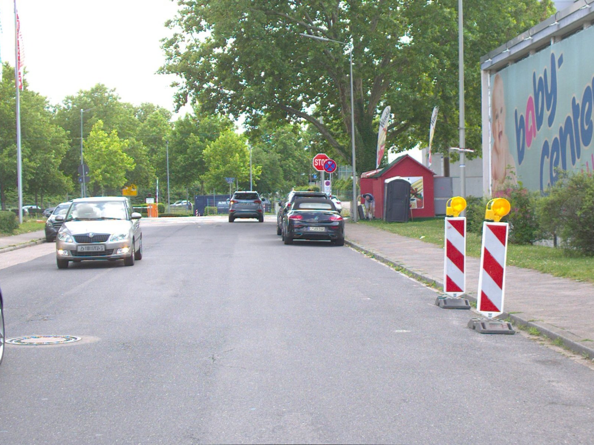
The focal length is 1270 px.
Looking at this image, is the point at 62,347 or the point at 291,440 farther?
the point at 62,347

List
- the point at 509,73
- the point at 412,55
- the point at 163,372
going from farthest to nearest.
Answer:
the point at 412,55 > the point at 509,73 > the point at 163,372

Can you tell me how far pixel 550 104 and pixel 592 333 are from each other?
32859 mm

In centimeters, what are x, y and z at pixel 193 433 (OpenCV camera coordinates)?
(-67, 135, 821)

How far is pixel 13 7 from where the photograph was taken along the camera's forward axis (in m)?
58.4

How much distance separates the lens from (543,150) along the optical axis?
154 feet

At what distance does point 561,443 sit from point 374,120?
59316 millimetres

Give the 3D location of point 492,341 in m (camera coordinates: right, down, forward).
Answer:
(2.22, 1.35, 14.45)

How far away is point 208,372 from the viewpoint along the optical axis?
35.6ft

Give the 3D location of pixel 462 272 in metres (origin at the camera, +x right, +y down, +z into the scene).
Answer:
(2.29, 0.69, 17.67)

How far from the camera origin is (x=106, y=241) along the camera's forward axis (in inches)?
1059

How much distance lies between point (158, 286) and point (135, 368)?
9586mm

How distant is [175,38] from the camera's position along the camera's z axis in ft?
232

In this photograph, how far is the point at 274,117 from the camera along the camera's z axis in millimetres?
71413

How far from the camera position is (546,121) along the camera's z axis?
46213 millimetres

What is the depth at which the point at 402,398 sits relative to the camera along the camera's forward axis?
951 cm

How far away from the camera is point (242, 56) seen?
6495cm

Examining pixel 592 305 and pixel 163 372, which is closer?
pixel 163 372

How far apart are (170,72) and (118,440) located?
61.5 metres

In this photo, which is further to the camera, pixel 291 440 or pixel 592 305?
pixel 592 305

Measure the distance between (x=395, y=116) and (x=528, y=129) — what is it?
1408 cm

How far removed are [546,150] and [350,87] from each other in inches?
777

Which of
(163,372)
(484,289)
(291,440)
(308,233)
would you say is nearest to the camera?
(291,440)
